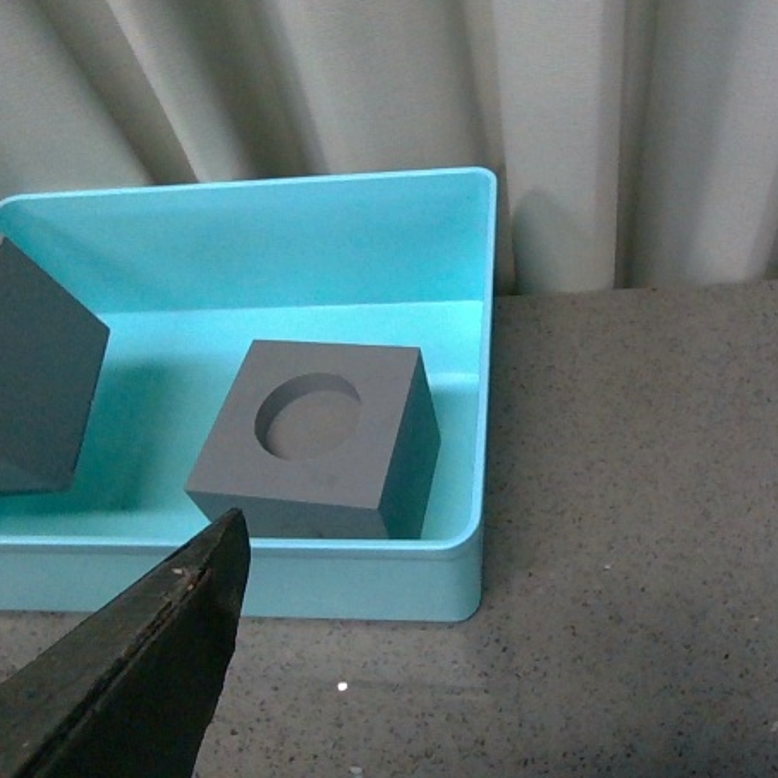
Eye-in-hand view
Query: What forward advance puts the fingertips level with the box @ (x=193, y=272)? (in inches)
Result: 14 in.
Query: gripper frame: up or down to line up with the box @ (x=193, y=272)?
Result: The gripper should go down.
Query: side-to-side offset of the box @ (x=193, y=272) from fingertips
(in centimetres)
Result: 19 cm to the left or so.
